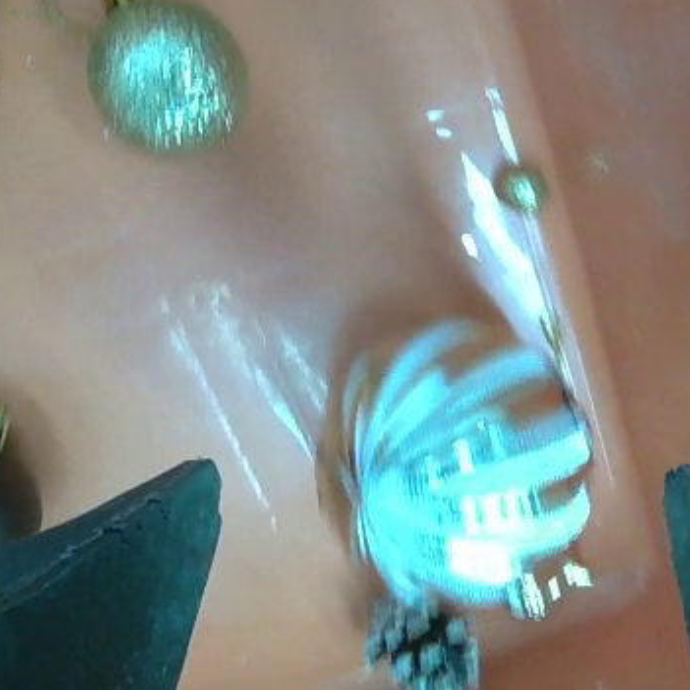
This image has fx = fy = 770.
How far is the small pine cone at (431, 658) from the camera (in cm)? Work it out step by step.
Real span ~ 3.8 cm
Opposite edges: (367, 647), (481, 667)
Apparent span = sqrt((481 - 367)**2 + (667 - 647)**2) = 116 px
Depth = focal length * real span / apparent span = 770 * 3.8 / 116 = 25.2 cm
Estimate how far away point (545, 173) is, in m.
0.226
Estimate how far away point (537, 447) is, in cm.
17.6
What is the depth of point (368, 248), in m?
0.230
